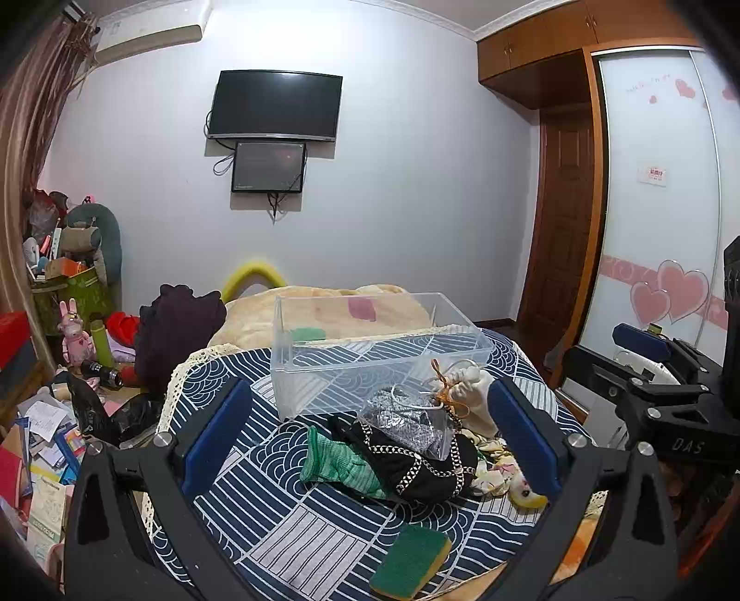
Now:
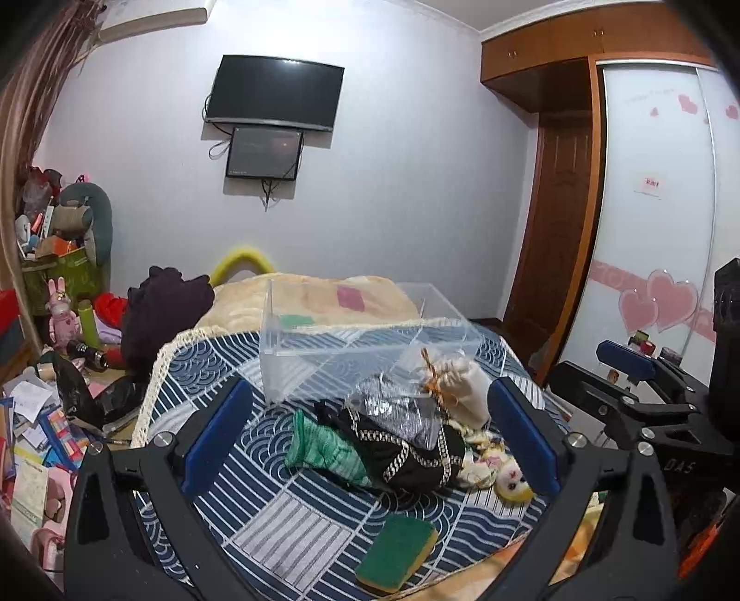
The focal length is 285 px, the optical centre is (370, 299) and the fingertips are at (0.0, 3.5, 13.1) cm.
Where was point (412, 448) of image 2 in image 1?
[425, 460]
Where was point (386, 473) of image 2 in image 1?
[399, 485]
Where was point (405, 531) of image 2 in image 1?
[419, 541]
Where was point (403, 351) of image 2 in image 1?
[415, 362]
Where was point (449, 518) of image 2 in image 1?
[463, 527]
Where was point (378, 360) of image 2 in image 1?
[390, 373]
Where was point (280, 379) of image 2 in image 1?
[292, 395]
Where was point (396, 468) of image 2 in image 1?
[409, 480]
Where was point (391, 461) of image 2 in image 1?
[403, 473]
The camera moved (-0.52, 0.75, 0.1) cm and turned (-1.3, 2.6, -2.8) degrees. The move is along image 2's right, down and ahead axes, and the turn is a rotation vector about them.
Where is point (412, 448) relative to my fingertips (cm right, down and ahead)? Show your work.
Match in image 1: (425, 460)
Lens distortion: too large to triangulate
Estimated depth ≈ 22.5 cm
Right of the camera ≈ 3.7 cm
Down from the camera ≈ 13.2 cm
Offset = (right, down, depth) - fingertips = (3.7, 13.2, 22.5) - (0.0, 3.5, 13.1) = (3.7, 9.7, 9.4) cm
Between the fingers? no
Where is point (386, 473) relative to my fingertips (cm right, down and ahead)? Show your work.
Match in image 1: (399, 485)
Lens distortion: too large to triangulate
Estimated depth ≈ 19.6 cm
Right of the camera ≈ 1.2 cm
Down from the camera ≈ 13.9 cm
Offset = (right, down, depth) - fingertips = (1.2, 13.9, 19.6) - (0.0, 3.5, 13.1) = (1.2, 10.4, 6.5) cm
Between the fingers? no
